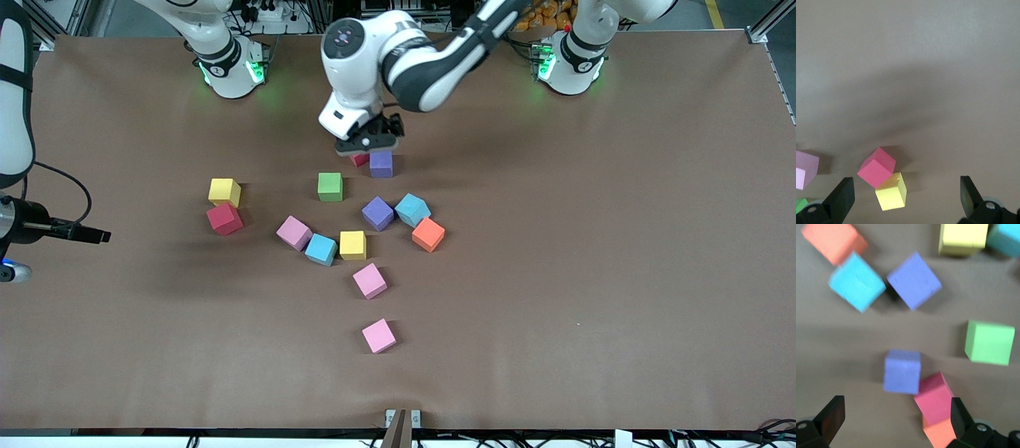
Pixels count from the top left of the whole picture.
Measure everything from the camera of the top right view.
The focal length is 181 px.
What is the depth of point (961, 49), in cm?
38.6
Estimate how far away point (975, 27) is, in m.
0.372
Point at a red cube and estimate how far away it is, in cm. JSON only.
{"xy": [876, 167], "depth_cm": 41.3}
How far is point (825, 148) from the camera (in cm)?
46.9
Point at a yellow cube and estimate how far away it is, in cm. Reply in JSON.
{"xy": [891, 191], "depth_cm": 43.3}
